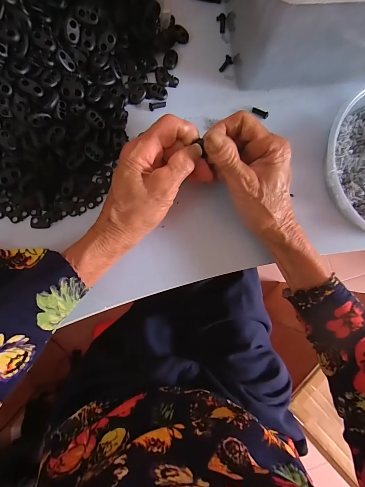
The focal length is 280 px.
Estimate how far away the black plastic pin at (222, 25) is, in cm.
32.4
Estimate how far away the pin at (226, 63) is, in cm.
32.1
